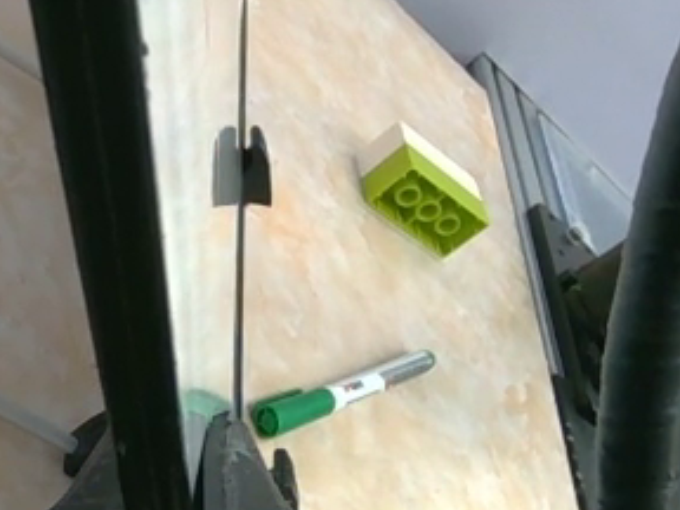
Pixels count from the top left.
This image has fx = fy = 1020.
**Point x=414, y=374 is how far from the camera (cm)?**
47cm

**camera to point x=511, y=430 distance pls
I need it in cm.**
52cm

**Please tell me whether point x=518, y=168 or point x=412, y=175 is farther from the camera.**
Point x=518, y=168

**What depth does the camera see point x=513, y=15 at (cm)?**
90cm

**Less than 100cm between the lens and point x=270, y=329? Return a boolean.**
True

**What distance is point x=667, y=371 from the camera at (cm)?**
10cm

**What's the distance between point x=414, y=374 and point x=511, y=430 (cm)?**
8cm

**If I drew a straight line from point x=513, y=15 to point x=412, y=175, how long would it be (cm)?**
41cm

